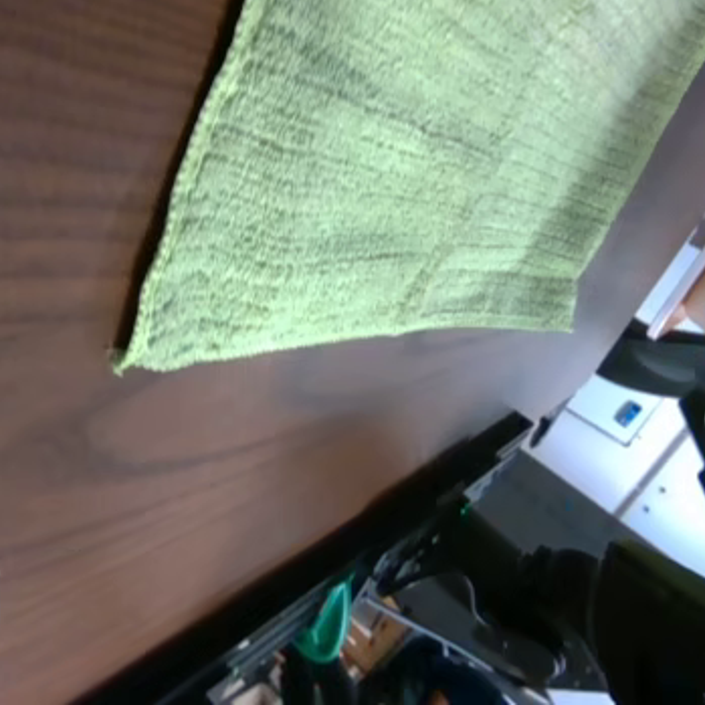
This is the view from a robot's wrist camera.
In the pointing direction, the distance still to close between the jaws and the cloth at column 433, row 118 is 14.6 cm.
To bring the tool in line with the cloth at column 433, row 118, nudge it right.
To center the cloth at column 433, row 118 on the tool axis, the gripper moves 4.9 cm right and 4.5 cm up.
